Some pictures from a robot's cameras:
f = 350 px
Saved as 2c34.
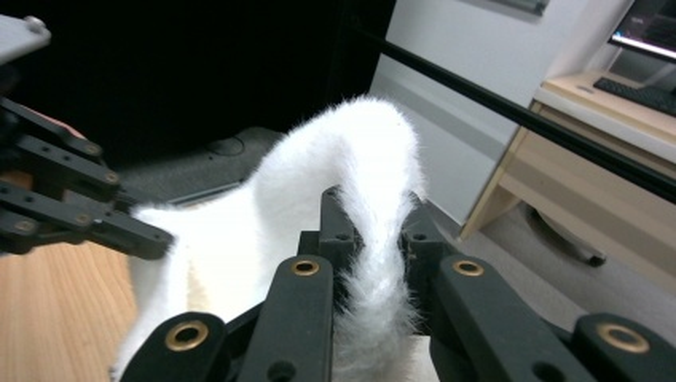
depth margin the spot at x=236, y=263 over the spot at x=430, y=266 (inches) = 4.0
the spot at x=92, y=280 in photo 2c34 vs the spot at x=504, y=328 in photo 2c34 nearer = spot at x=504, y=328 in photo 2c34
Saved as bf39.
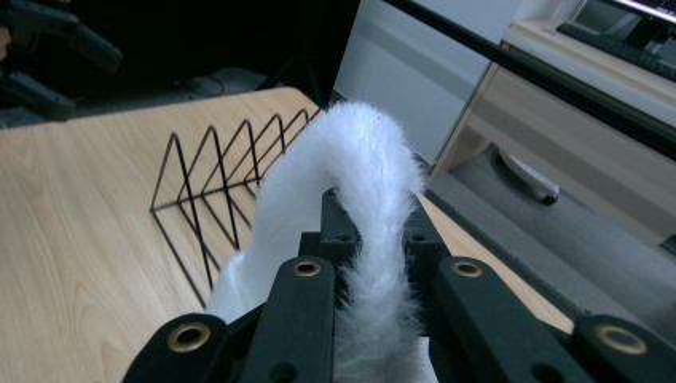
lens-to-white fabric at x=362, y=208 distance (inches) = 3.7
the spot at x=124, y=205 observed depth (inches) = 16.6
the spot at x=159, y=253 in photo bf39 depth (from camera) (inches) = 15.2
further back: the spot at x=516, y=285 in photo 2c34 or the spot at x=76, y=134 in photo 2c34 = spot at x=516, y=285 in photo 2c34
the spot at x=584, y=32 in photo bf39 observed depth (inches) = 50.5
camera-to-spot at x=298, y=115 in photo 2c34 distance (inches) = 70.9
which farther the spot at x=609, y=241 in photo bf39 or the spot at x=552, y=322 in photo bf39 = spot at x=609, y=241 in photo bf39
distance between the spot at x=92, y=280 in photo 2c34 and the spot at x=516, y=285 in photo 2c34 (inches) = 56.3
